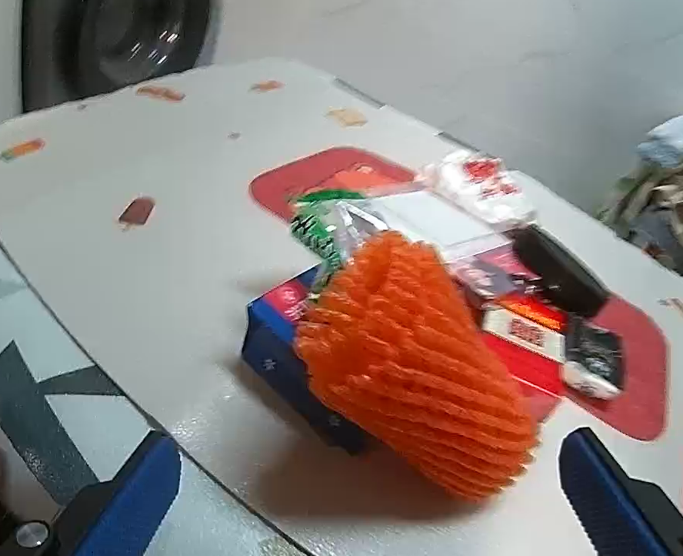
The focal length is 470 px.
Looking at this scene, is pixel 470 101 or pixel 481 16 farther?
pixel 470 101

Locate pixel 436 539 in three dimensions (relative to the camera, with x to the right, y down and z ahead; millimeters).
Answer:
(42, 118, 188)

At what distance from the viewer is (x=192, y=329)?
252mm

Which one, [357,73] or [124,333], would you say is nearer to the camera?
[124,333]

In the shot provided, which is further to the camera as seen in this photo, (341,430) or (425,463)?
(341,430)

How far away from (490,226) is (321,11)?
1.018 metres

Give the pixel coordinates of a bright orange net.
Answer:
(417,365)

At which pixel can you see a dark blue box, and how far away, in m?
(274, 342), 0.218 m

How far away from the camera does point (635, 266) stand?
0.464 m

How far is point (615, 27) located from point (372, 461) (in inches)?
46.01

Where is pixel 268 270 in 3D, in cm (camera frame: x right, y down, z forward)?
(-4.7, -0.5, 30.5)

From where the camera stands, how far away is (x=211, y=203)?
1.146ft

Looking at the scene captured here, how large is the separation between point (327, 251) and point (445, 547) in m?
0.149

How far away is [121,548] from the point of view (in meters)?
0.076

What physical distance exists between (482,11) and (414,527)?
45.75 inches

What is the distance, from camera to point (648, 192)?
899 millimetres

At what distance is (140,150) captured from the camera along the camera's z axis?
0.388 m

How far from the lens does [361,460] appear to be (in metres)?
0.213

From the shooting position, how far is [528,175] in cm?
117.3
